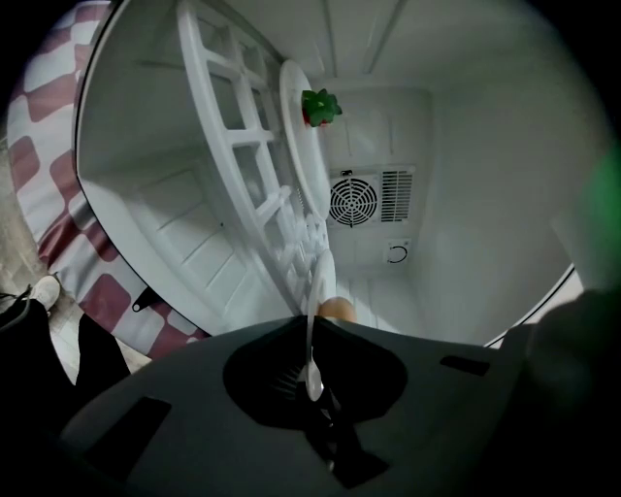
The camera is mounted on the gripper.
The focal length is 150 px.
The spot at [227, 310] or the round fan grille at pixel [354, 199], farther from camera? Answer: The spot at [227, 310]
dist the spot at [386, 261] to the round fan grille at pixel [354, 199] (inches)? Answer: 6.3 in
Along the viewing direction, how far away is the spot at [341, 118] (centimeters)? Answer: 15.6 cm
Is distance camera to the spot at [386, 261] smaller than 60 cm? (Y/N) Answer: Y
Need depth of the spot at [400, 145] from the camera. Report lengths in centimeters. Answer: 16.0 cm
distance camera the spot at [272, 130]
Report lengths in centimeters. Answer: 6.9 cm
